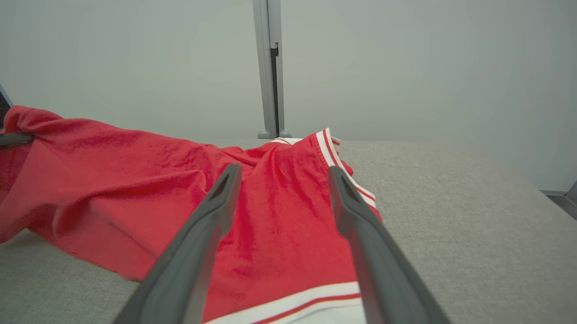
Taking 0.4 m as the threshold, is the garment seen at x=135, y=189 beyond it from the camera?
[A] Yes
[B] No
B

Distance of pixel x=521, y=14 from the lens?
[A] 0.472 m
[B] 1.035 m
A

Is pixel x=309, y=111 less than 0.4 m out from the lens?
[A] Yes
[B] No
B

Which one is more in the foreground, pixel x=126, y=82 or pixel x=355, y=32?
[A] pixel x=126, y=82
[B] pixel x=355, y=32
B

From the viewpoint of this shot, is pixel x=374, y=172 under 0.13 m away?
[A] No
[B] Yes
A

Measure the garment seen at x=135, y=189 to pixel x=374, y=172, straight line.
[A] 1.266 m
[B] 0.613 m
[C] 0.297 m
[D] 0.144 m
C

